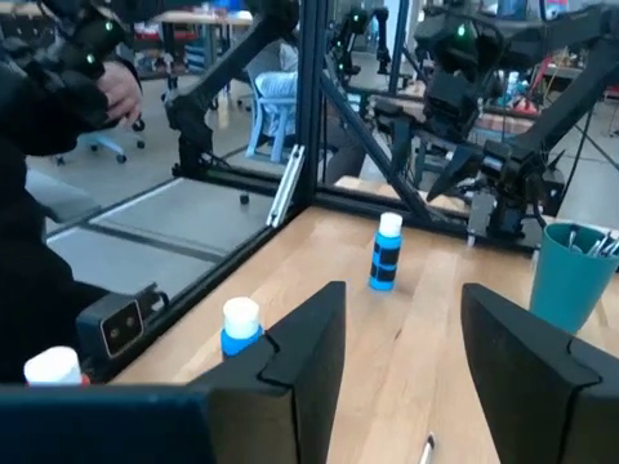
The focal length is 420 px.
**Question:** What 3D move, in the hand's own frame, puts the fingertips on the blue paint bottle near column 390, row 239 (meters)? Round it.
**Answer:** right: 0.01, down: 0.14, forward: 0.39

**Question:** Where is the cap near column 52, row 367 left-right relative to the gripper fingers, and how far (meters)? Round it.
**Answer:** left: 0.21

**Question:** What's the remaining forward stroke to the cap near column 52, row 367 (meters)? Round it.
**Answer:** 0.11

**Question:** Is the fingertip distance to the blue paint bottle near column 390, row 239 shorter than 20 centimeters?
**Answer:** no

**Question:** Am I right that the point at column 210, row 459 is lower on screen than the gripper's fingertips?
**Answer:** yes

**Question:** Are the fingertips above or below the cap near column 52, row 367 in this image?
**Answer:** above

